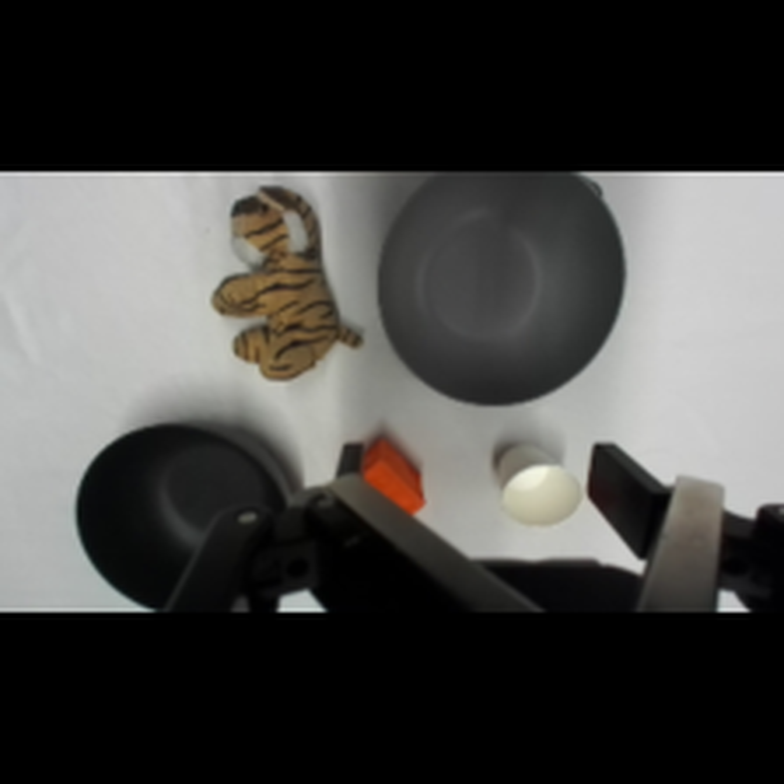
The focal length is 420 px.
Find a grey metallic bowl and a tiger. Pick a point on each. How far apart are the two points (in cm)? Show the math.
Grey metallic bowl: pixel (502, 285), depth ≈ 35.7 cm
Tiger: pixel (281, 295), depth ≈ 30.4 cm
Gap across the image ≈ 17.3 cm
Depth gap = 35.7 − 30.4 = 5.3 cm
Straight-line distance = √(gap across the image² + depth gap²) = √(17.3² + 5.3²) = 18.1 cm
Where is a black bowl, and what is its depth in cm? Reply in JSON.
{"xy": [173, 512], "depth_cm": 40.2}
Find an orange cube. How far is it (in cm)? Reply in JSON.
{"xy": [390, 474], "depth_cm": 34.8}
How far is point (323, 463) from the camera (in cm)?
39.8
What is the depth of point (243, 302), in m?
0.304
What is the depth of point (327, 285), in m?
0.357
